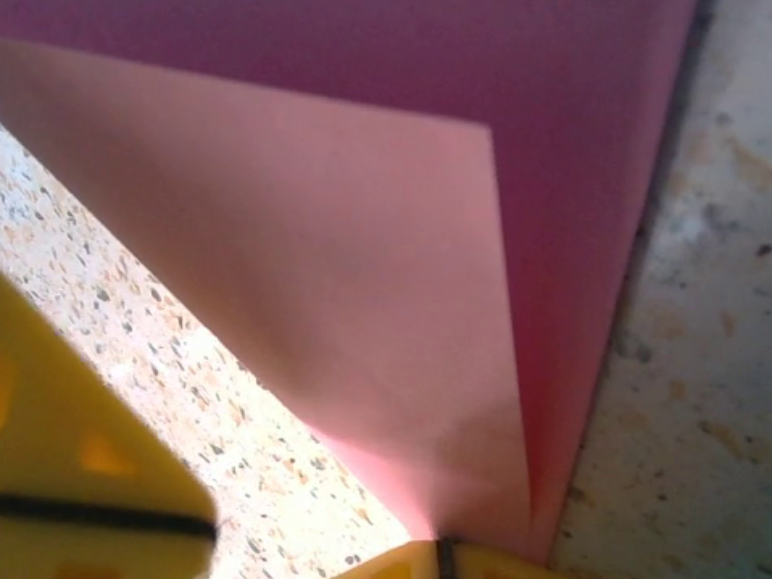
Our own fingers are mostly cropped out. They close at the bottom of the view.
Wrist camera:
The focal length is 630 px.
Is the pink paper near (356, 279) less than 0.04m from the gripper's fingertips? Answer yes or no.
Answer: no
